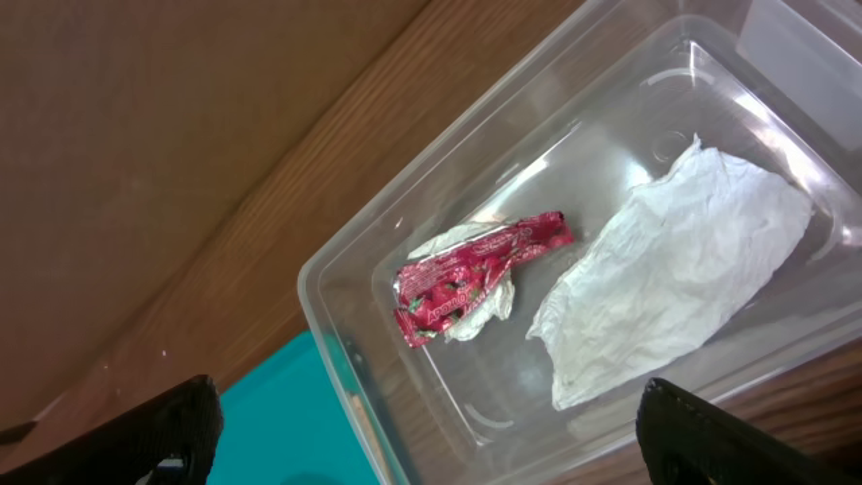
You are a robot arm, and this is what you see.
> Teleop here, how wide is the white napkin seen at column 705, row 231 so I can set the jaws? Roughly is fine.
about 9 cm
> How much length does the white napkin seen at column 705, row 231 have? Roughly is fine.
about 18 cm
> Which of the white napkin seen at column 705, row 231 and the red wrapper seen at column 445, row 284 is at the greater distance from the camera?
the red wrapper
